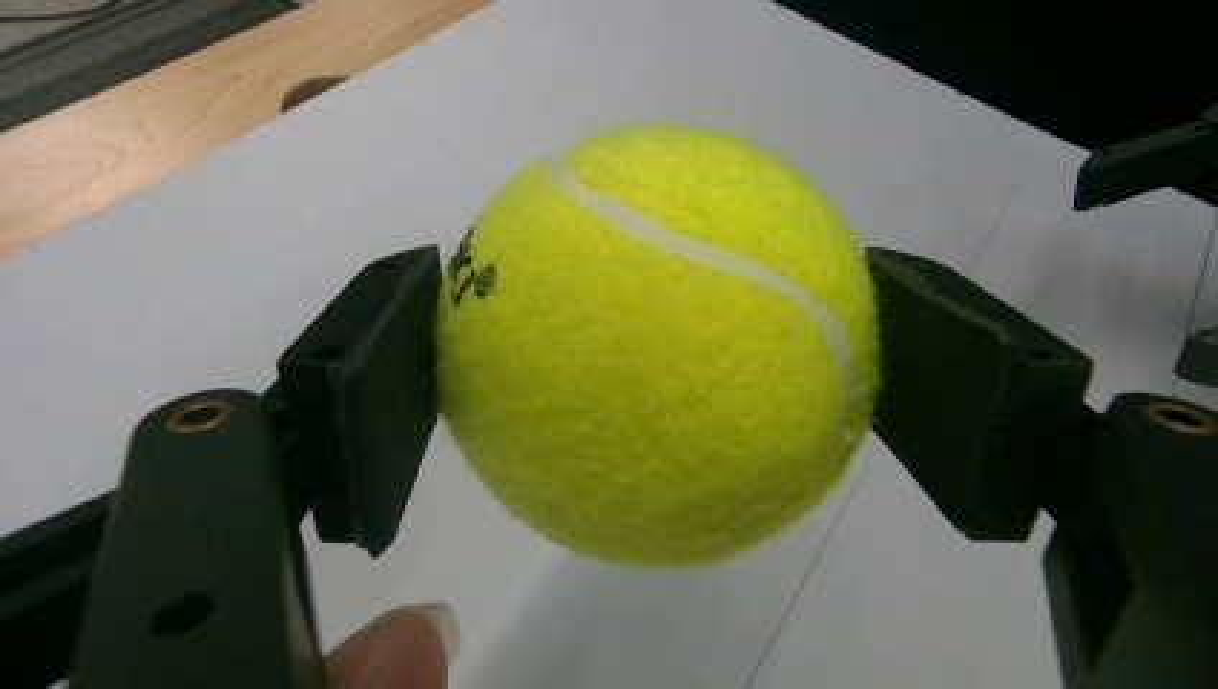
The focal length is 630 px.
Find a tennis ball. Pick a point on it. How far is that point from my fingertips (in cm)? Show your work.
Where the fingertips would meet: pixel (636, 317), depth ≈ 10.8 cm
Tennis ball: pixel (656, 337), depth ≈ 8.0 cm
Forward = object depth - fingertip depth = 8.0 - 10.8 = -2.8 cm
Right of the fingertips ≈ 0.1 cm
Down from the fingertips ≈ 0.4 cm
Distance = sqrt(forward^2 + right^2 + down^2) = sqrt((-2.8)^2 + 0.1^2 + 0.4^2) = 2.8 cm
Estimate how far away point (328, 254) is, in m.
0.252
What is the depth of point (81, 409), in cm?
20.5
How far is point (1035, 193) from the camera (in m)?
0.331
